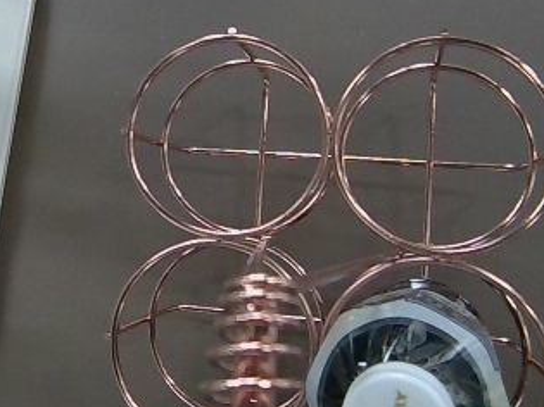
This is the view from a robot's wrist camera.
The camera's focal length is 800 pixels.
Operator: Is point [82, 38] or is point [487, 375] the farther one from the camera?
Robot: point [82, 38]
Operator: Estimate the camera's range to point [508, 347]. Answer in cm. No need to be exact. Leave out the unit.
Robot: 45
Operator: How far away from the viewer does point [394, 69] sit in cm? No need to be exact. Leave out the unit.
Robot: 47
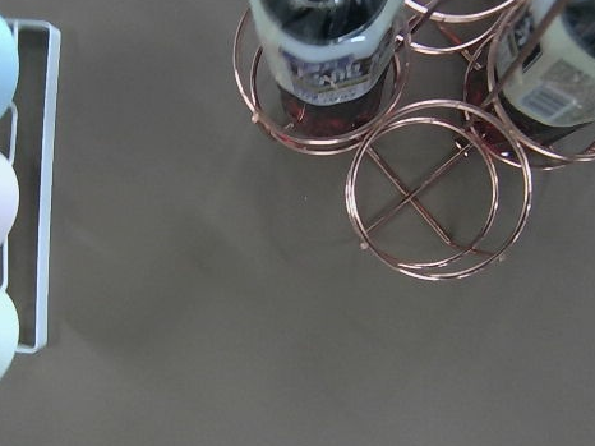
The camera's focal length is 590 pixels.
Operator: Is point [561, 118] or is point [109, 180] the farther one from the camera?
Robot: point [109, 180]
Operator: Estimate the camera's range to point [218, 249]. Answer in cm. No need to be exact. Leave out the unit.
Robot: 38
Operator: How far away from the viewer does point [229, 279] sit in cm? No need to be exact. Leave out the unit.
Robot: 38
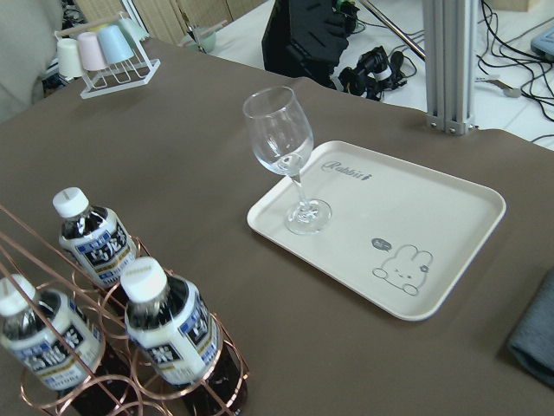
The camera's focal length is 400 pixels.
Operator: Is point [118, 302] or is point [274, 45] the farther one from the camera?
Robot: point [274, 45]
Operator: Estimate the camera's range to point [318, 16]. Answer in cm. No need to be exact. Leave out the unit.
Robot: 101
Operator: How far away from the viewer does point [313, 22] sit in cm? No need to be exact. Leave out the unit.
Robot: 99
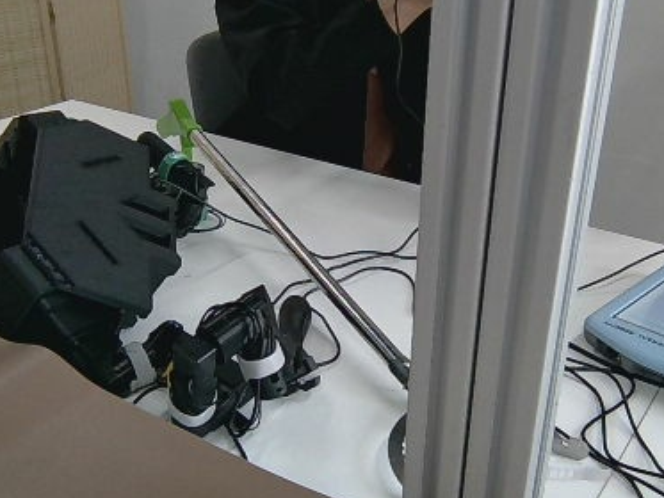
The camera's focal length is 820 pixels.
Operator: Is point [342, 214] or is point [152, 386] the farther one from the camera?
Robot: point [342, 214]
Operator: Estimate the camera's range to point [209, 246]. Answer in cm. No need to be exact. Leave out the unit.
Robot: 102
Operator: How far away from the viewer does point [29, 497] sit in cm? No need to be exact. Leave out the unit.
Robot: 49
